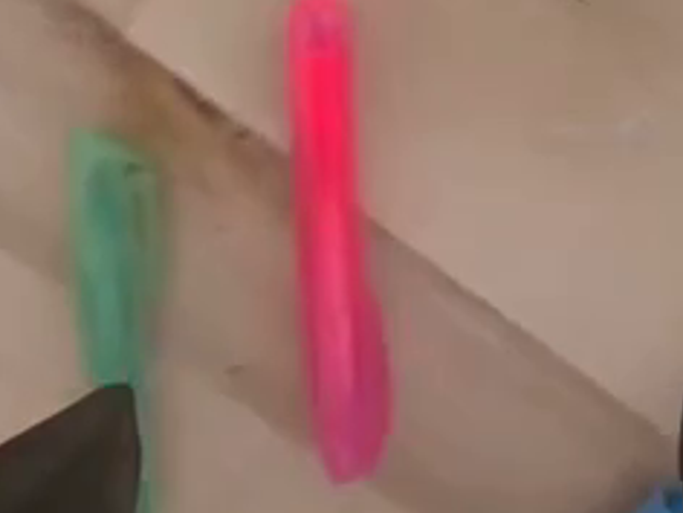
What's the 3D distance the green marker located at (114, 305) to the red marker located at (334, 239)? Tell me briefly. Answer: It comes to 0.042 meters.
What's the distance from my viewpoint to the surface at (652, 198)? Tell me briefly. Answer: The depth is 0.160 meters.
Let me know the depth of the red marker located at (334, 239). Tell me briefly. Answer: 0.160 meters or so.
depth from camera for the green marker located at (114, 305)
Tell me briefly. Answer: 0.168 meters, roughly.
